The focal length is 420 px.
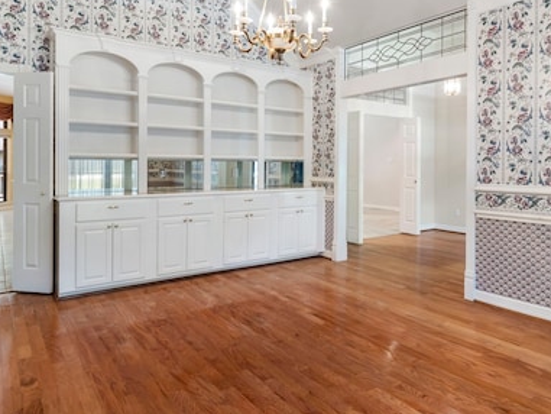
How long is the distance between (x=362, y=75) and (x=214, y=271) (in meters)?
2.97

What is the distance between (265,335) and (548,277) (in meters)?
2.37

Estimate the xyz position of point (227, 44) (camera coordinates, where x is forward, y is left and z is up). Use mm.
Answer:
(5491, 606, 2146)

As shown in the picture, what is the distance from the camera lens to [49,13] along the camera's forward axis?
4604 millimetres

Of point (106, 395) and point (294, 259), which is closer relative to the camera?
point (106, 395)

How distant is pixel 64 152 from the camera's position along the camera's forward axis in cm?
446

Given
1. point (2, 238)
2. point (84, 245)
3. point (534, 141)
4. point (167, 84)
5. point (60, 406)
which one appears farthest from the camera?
point (2, 238)

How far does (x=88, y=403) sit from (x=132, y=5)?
4260 millimetres

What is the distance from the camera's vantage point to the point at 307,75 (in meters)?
5.79

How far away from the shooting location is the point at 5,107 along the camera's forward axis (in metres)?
11.0

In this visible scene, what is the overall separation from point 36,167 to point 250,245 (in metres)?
2.35

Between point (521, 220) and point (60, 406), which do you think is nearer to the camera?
point (60, 406)

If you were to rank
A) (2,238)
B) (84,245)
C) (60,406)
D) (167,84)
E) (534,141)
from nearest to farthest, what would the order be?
(60,406) < (534,141) < (84,245) < (167,84) < (2,238)

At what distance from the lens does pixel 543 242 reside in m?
3.35

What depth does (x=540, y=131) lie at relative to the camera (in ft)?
10.8

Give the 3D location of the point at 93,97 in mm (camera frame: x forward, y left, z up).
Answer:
(4795, 1964, 1213)

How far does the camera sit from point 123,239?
14.7ft

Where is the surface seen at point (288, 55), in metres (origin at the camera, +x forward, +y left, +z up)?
(5.81, -0.20, 2.14)

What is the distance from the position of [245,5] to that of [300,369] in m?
2.38

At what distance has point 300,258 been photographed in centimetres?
571

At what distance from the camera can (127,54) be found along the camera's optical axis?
4660 mm

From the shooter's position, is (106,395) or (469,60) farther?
(469,60)

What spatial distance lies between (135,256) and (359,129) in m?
4.18
